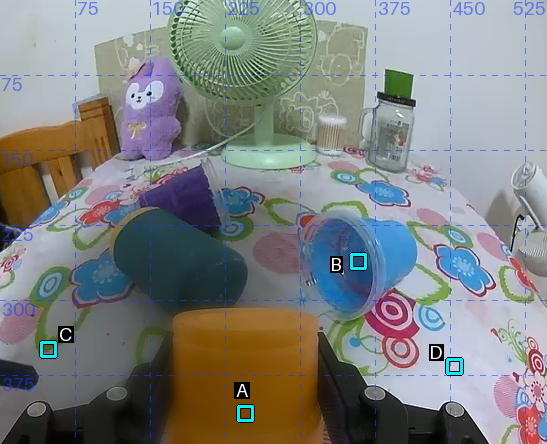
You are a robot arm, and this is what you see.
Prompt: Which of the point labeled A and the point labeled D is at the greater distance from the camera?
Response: the point labeled D

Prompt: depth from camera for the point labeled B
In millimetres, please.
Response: approximately 227 mm

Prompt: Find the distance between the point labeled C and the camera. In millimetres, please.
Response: approximately 154 mm

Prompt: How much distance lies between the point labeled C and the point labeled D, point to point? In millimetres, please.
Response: approximately 319 mm

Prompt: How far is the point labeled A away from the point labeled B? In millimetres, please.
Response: approximately 178 mm

